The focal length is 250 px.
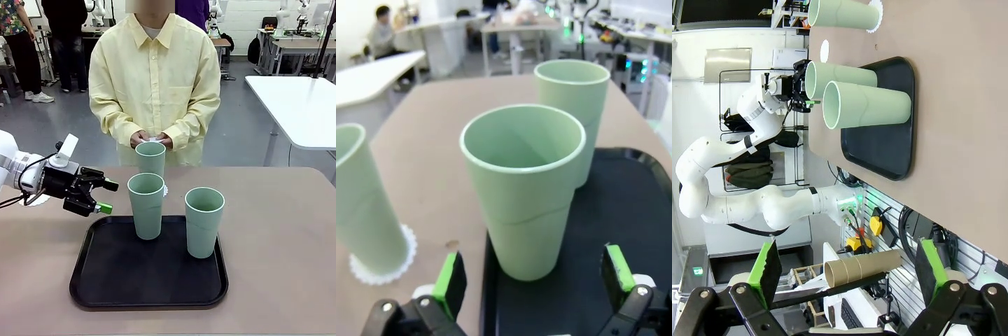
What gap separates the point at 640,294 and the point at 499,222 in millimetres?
115

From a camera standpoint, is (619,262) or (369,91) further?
(369,91)

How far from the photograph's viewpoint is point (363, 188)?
0.644ft

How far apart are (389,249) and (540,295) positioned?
166 mm

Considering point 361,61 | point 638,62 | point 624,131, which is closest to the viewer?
point 624,131

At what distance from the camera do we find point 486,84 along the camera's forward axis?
2.272 feet

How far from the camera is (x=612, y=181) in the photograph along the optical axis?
1.149 feet

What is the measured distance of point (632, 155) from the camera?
0.384 m

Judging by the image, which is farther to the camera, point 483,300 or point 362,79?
point 362,79

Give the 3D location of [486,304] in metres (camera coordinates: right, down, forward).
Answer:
(-0.018, 0.132, 0.223)

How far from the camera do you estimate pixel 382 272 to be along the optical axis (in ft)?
0.847

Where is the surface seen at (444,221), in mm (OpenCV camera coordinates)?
(-79, 70, 326)

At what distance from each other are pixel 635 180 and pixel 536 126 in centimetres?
22.1

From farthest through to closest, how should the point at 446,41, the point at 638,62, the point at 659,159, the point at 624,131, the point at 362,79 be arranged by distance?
the point at 446,41 > the point at 638,62 > the point at 362,79 > the point at 624,131 > the point at 659,159

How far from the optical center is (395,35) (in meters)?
2.808

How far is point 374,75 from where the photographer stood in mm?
1005

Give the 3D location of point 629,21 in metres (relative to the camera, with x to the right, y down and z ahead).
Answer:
(1.017, -1.221, 1.690)

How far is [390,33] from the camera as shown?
2706mm

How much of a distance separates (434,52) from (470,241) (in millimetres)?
3631

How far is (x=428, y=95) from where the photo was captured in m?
0.673

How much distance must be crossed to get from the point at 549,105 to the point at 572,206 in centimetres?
13.4

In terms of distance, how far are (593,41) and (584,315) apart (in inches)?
77.39

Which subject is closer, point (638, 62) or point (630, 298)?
point (630, 298)
